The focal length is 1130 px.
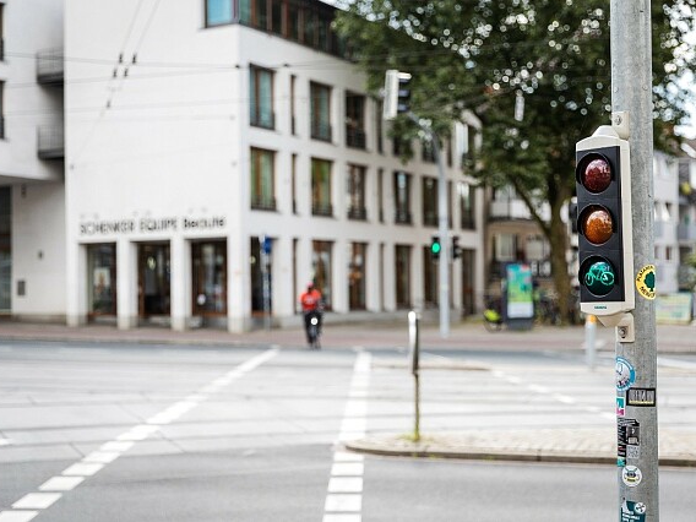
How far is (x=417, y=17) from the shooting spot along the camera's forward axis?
131ft

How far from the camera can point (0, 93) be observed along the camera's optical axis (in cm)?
4206

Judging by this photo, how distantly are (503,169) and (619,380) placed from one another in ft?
105

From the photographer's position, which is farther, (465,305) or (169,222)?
(465,305)

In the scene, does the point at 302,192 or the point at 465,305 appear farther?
the point at 465,305

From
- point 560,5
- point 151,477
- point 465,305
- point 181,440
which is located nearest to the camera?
point 151,477

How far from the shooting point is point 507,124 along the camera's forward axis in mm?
38113

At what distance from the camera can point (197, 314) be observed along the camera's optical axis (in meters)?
40.1

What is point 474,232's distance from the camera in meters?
56.9

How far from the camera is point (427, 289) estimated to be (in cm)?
5159

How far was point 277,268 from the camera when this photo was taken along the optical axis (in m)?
40.0

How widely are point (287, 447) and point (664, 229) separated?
66.3m

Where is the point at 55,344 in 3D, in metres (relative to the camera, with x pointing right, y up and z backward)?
(-8.24, -2.37, -31.78)

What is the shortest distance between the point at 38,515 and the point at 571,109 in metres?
32.5

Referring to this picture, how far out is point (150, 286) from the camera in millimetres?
41860

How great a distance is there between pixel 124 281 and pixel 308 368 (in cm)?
1922

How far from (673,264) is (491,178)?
42183 millimetres

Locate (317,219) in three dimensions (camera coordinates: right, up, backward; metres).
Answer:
(-1.13, 1.55, -42.44)

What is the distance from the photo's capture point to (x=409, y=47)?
39.9 m

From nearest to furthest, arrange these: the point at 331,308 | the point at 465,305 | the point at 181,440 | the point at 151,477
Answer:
the point at 151,477 → the point at 181,440 → the point at 331,308 → the point at 465,305

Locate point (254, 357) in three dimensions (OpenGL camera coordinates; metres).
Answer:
(-2.24, -2.30, -26.90)

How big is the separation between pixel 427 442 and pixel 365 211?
113 feet

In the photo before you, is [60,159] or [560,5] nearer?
[560,5]
